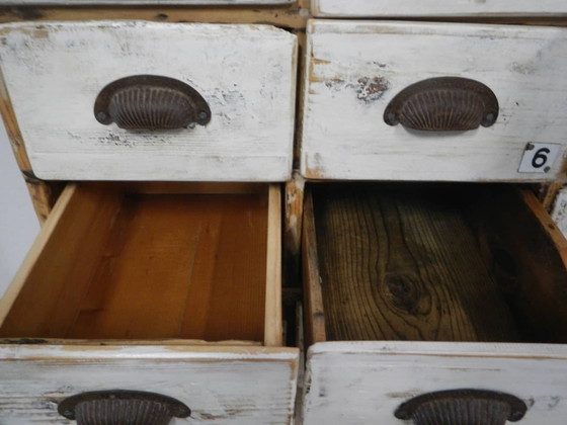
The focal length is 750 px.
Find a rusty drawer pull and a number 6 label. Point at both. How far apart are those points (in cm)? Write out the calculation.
Rusty drawer pull: pixel (151, 103), depth ≈ 58.9 cm
Number 6 label: pixel (539, 157), depth ≈ 64.7 cm
Offset in the image plane ≈ 32.7 cm
Depth offset = 64.7 − 58.9 = 5.8 cm
Distance = √(offset in the image plane² + depth offset²) = √(32.7² + 5.8²) = 33.2 cm
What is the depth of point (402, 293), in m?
0.76
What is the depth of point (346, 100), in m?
0.61
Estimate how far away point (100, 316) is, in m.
0.70
